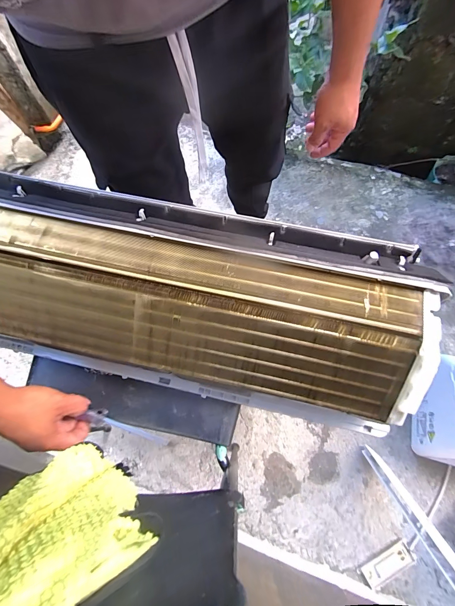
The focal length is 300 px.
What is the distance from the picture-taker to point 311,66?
1.025 meters

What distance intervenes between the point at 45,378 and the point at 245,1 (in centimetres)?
66.8

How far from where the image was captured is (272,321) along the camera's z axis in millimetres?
394

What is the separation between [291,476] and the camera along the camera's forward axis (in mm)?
880

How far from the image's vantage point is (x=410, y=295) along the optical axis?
39.0cm

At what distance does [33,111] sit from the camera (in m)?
1.391

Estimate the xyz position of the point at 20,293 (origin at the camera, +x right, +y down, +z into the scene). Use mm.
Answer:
(-295, -14, 428)

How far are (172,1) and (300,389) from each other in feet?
1.468

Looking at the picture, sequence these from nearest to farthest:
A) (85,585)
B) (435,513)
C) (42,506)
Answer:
(85,585), (42,506), (435,513)

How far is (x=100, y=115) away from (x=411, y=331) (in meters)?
0.549

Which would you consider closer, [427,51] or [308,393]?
[308,393]

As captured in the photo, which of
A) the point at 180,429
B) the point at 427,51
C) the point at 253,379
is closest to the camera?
the point at 253,379

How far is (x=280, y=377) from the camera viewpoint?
0.415 metres

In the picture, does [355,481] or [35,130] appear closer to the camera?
[355,481]

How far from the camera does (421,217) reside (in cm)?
119.0

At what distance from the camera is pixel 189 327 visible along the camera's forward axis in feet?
1.351

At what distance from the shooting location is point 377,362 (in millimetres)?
386

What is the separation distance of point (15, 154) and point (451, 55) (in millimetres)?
2252

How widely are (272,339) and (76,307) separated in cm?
28.2

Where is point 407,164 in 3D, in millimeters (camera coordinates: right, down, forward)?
(852, -655, 1422)

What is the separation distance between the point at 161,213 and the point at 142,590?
0.414 meters

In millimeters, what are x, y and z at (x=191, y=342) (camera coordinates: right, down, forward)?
(-50, 56, 417)

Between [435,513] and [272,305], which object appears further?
[435,513]
